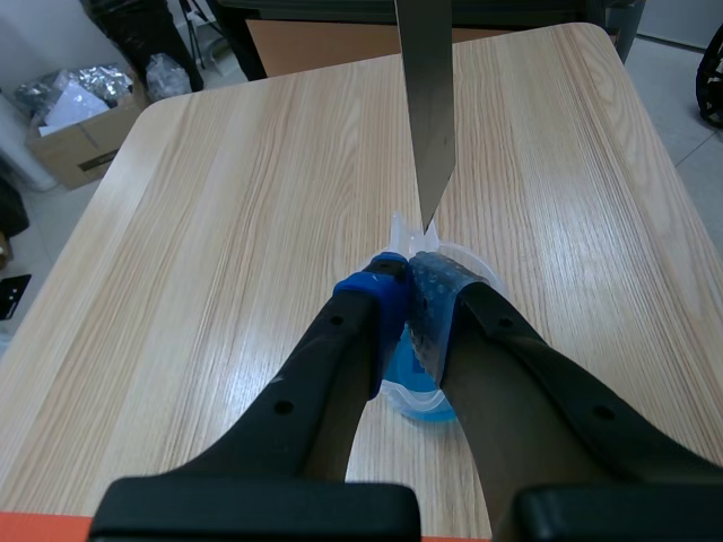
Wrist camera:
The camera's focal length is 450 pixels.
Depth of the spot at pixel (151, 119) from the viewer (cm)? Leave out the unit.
61.5
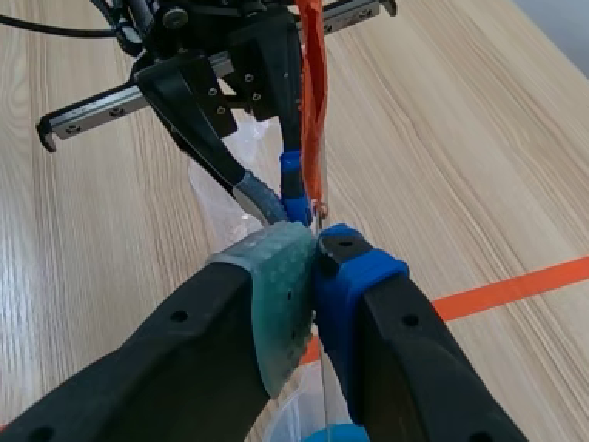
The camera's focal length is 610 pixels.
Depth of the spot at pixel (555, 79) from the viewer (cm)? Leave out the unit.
63.2
